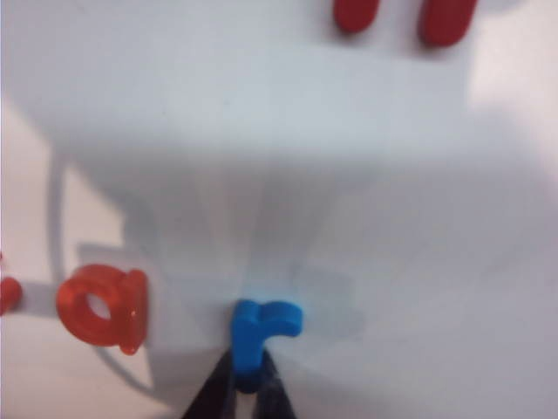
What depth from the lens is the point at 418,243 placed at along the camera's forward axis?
0.080 metres

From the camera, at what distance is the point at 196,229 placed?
86 mm

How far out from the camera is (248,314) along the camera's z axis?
3.49 inches

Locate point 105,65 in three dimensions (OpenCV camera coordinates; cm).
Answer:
(-3.3, -2.6, 7.3)

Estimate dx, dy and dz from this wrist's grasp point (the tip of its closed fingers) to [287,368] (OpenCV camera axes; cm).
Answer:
(1.0, 0.3, 0.5)

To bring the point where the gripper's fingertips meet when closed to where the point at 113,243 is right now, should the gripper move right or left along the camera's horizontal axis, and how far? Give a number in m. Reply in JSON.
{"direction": "left", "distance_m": 0.030}

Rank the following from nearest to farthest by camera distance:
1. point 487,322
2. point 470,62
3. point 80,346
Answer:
point 470,62, point 487,322, point 80,346

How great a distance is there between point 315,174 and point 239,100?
2.0cm

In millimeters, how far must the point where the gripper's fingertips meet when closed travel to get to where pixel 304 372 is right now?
15

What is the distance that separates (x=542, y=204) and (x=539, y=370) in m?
0.042

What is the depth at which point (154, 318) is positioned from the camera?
9.9 cm

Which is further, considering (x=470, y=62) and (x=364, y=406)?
(x=364, y=406)

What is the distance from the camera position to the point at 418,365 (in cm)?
9.4

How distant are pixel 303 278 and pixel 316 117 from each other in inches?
1.40

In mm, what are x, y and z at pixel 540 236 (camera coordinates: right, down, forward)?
(49, 5, 76)

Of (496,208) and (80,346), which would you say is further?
(80,346)

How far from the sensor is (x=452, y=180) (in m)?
0.073

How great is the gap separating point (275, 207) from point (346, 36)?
34 mm

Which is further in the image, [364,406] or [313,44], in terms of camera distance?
[364,406]

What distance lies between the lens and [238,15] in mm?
66

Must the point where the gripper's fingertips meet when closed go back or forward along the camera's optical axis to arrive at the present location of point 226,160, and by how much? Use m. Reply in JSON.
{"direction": "back", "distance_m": 0.018}

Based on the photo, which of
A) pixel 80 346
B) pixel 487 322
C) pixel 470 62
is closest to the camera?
pixel 470 62

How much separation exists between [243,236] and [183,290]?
0.022 meters

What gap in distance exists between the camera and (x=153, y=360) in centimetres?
10.6

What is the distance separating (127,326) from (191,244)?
27mm

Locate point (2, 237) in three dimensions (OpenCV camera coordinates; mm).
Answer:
(-67, 7, 95)

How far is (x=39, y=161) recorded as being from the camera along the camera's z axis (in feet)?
0.275
